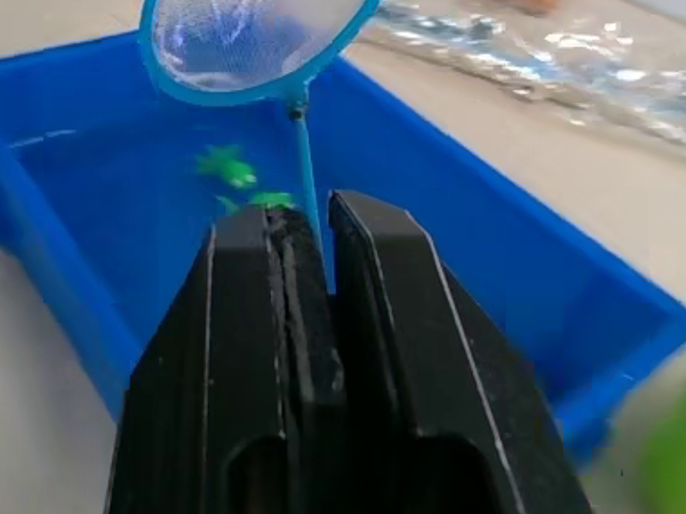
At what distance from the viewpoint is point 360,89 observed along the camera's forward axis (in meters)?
0.367

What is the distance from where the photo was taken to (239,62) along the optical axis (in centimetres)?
18.2

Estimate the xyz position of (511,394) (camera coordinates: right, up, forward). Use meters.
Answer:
(0.014, -0.012, 0.064)

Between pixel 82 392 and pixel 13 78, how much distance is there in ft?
0.547

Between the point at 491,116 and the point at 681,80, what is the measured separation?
0.594ft

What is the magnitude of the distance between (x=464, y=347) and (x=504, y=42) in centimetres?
56.0

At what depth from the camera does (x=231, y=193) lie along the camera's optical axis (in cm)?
37.7

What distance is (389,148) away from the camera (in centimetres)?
36.2

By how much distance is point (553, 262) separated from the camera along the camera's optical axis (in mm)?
308

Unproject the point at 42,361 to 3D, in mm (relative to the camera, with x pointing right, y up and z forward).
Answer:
(-134, -47, 305)

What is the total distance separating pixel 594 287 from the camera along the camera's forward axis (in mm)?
297

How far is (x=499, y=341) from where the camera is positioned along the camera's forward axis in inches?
2.64

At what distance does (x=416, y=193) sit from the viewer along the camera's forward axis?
35.5 cm

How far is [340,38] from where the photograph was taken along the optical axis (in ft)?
0.556

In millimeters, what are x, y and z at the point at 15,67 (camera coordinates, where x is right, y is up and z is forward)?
(-168, 97, 340)

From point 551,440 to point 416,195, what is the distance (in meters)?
0.298
